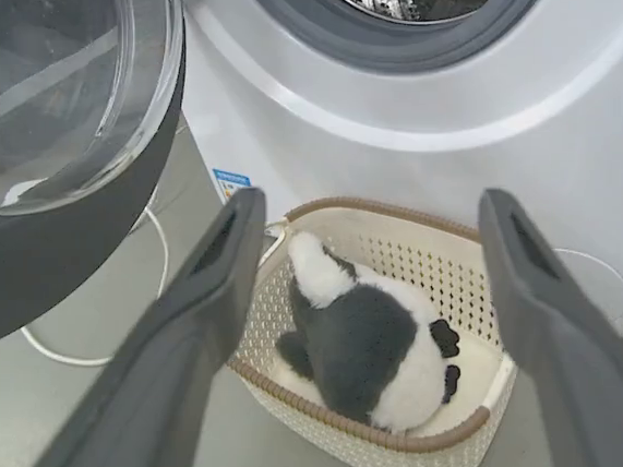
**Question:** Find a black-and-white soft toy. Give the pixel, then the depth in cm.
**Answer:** <363, 352>, 52.0 centimetres

